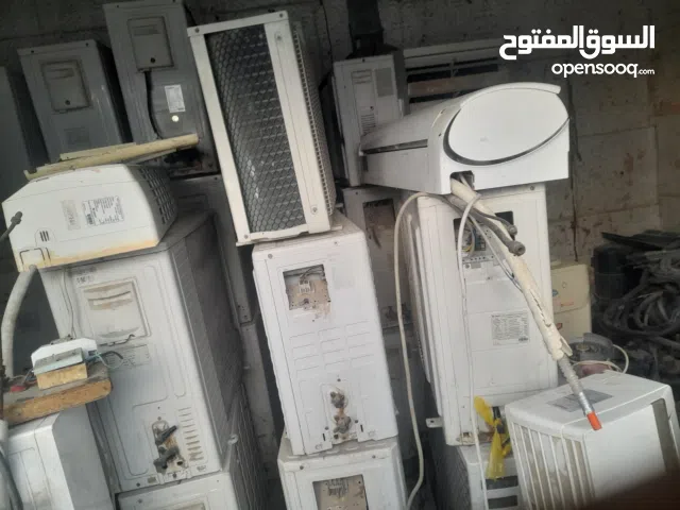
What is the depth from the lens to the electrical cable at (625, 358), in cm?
130.0
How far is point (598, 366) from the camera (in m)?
1.28
